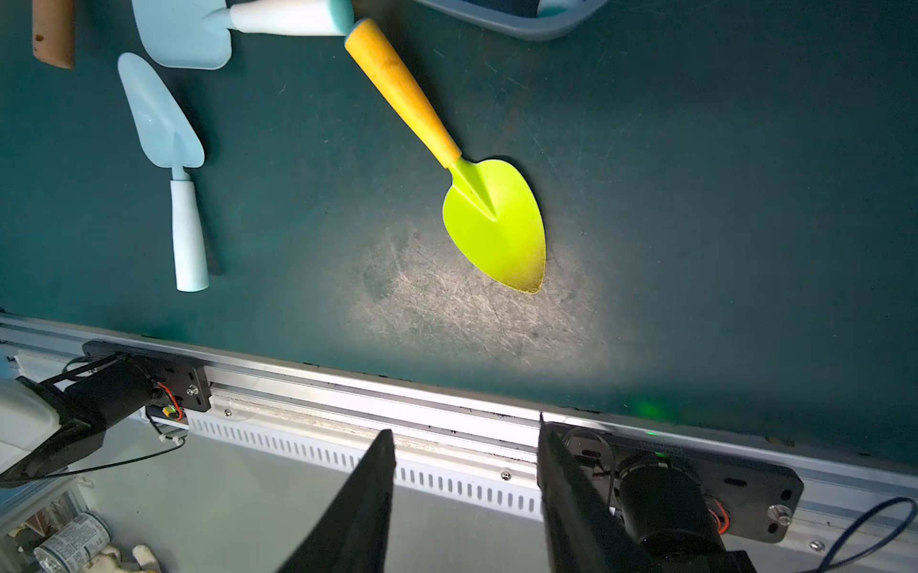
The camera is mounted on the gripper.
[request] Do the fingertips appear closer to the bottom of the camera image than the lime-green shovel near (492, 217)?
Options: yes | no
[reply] yes
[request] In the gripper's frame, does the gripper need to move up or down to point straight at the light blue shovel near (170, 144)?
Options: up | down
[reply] up
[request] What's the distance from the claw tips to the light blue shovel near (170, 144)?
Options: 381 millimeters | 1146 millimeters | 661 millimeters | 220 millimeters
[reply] 381 millimeters
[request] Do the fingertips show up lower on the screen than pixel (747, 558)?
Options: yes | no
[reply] no
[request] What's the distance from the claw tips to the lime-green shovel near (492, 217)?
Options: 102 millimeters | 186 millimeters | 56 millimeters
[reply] 186 millimeters
